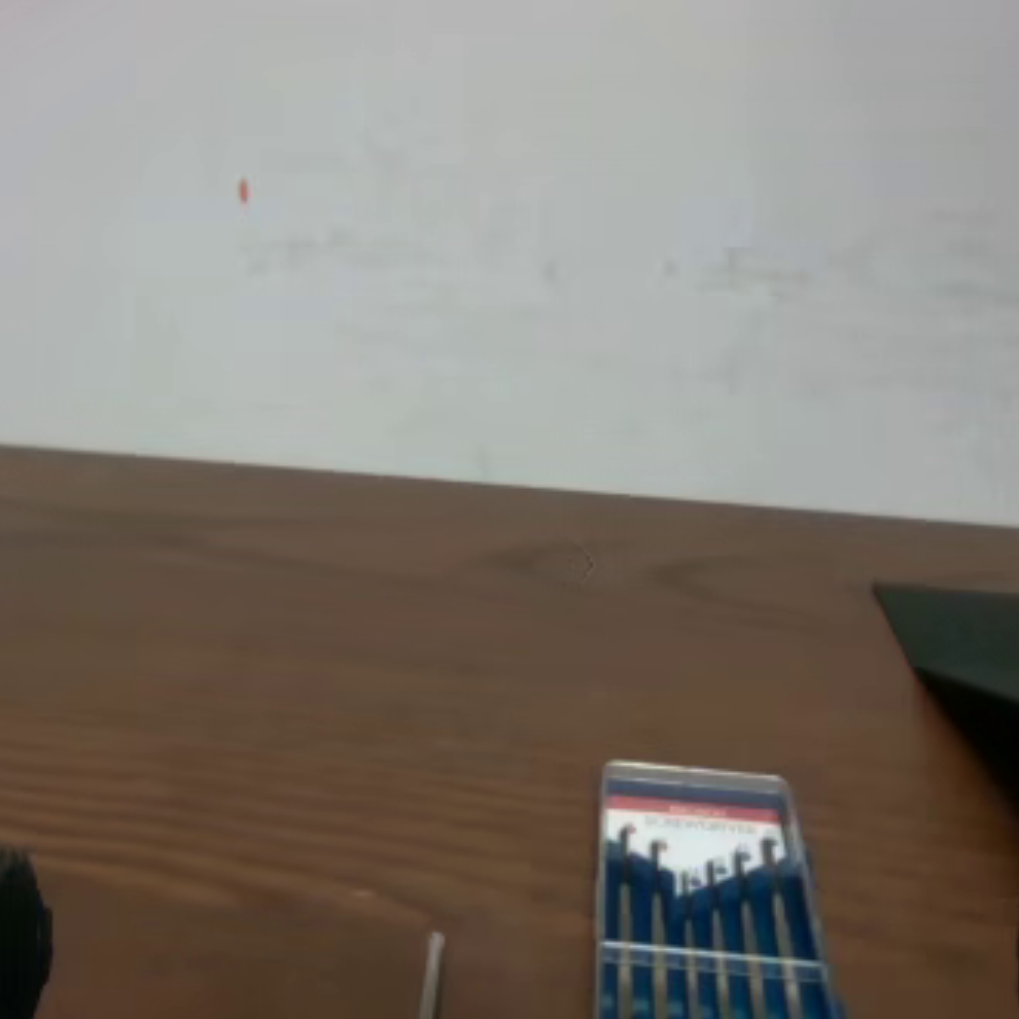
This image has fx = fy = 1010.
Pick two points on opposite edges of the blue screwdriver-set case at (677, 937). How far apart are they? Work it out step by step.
Physical size ≈ 7.2 cm
Edges: (597, 937), (822, 937)
Size in the image = 822 - 597 = 225 px
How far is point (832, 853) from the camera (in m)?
0.362
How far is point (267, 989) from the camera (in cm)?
29.7
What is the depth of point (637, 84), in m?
0.523
